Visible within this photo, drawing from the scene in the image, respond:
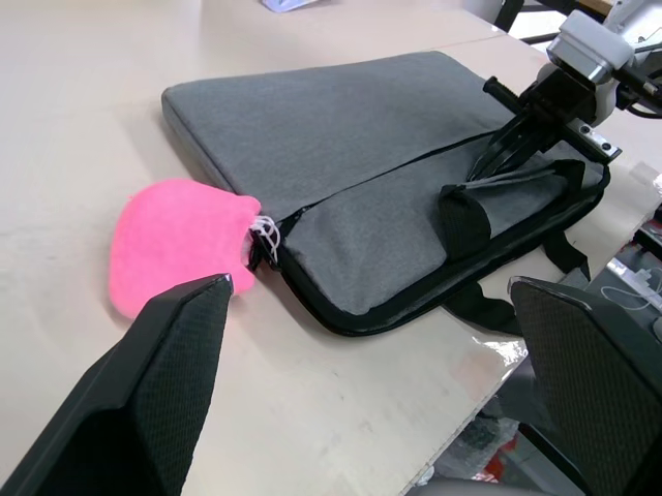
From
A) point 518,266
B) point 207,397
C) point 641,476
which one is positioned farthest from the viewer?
point 518,266

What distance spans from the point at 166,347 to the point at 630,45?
0.342m

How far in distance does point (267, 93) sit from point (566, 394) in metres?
0.348

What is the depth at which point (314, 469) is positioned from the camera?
0.658ft

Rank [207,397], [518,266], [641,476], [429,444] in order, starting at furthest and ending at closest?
[518,266]
[429,444]
[207,397]
[641,476]

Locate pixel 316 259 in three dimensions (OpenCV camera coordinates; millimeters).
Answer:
(-10, 7, 249)

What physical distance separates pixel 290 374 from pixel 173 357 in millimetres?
170

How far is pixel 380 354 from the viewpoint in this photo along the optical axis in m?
0.249

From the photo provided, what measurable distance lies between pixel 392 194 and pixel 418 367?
12.2cm

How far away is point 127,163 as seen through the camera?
1.047 feet

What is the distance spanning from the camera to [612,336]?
0.223 feet

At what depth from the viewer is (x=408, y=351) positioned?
25.4 cm

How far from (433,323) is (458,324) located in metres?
0.018

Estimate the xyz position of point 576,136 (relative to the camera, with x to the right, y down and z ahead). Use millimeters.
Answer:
(197, -90, 325)

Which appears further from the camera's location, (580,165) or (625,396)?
(580,165)

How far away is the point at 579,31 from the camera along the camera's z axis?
27.5 cm

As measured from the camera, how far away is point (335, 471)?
0.662 ft

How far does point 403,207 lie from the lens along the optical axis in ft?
0.955

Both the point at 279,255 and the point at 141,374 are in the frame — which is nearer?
the point at 141,374

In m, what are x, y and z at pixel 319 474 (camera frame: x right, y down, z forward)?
(-0.007, 0.112, 0.199)

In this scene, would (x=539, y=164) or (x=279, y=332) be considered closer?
(x=279, y=332)

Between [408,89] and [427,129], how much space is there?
0.080 metres

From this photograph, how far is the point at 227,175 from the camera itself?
0.286m
